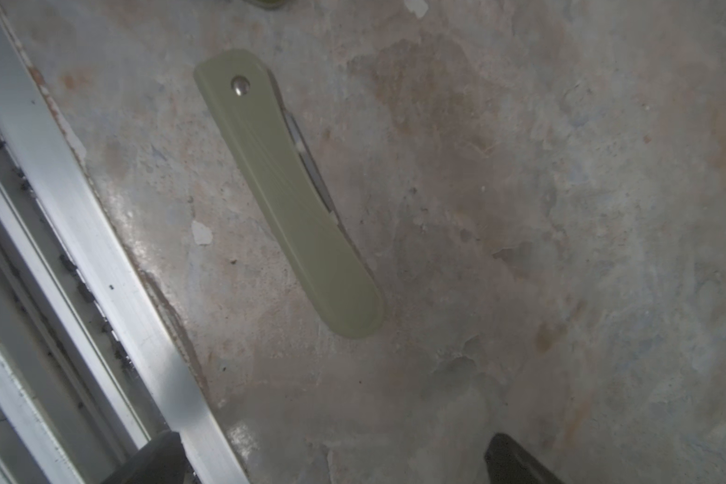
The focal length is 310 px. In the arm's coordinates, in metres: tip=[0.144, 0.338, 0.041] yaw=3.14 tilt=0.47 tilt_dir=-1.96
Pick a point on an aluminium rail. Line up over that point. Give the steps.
Aluminium rail: pixel (38, 131)
Where the gripper would land: (319, 397)
Error right in the image ~ -0.095 m
Error up in the image ~ 0.092 m
Image right, in the arm's axes = (cos(yaw), sin(yaw)) = (cos(3.14), sin(3.14)) = (-1.000, 0.002)
Image up, in the arm's axes = (-sin(yaw), cos(yaw)) = (-0.002, -1.000)
Move = error right * image right + error up * image up = -0.095 * (-1.000, 0.002) + 0.092 * (-0.002, -1.000) = (0.095, -0.092) m
Target = tip + move = (0.144, 0.338) + (0.095, -0.092) = (0.239, 0.246) m
Length of the move = sqrt(0.095**2 + (-0.092)**2) = 0.132 m
Lined up before moving (within 0.02 m)? 0.132 >= 0.02, so no
